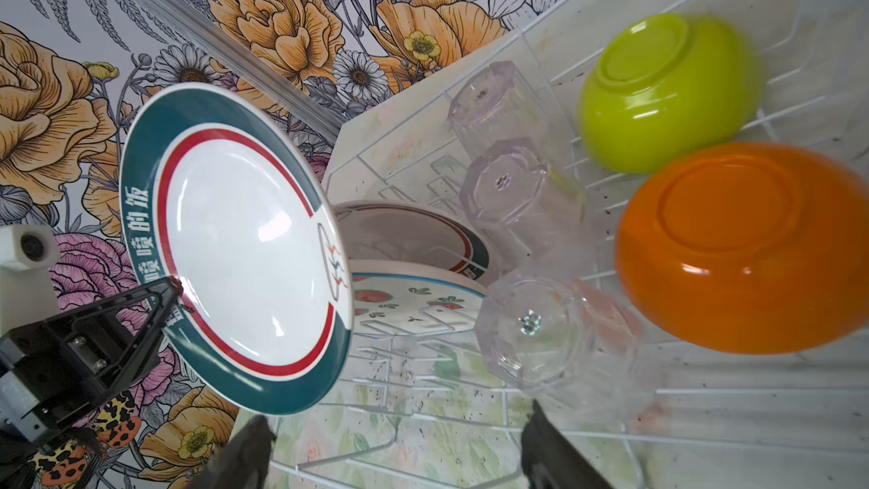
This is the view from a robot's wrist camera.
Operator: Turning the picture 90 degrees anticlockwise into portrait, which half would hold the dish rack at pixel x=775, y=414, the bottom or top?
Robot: top
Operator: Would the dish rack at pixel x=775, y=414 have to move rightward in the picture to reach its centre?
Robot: no
